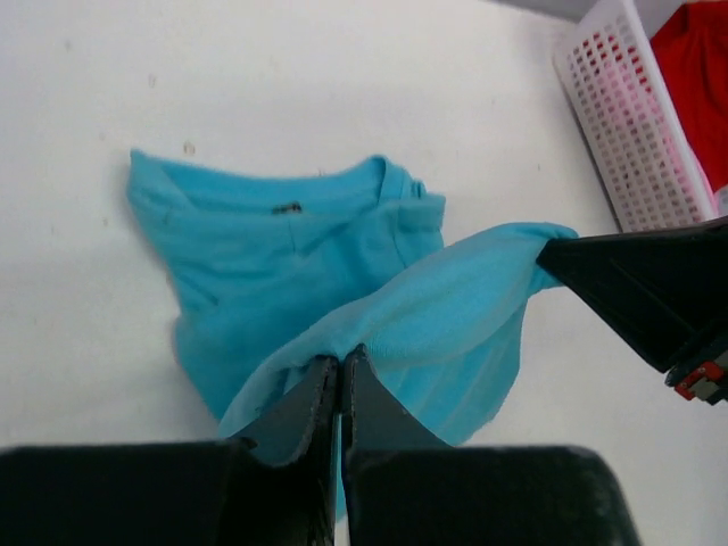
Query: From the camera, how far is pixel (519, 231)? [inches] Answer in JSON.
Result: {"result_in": 9.2}
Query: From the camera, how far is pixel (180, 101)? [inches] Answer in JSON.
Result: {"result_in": 10.8}
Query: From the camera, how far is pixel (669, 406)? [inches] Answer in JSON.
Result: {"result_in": 20.3}
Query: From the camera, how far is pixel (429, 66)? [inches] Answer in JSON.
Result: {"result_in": 15.7}
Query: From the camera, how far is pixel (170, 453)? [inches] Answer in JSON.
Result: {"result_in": 1.3}
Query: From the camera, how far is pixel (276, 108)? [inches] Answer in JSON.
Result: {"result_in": 12.2}
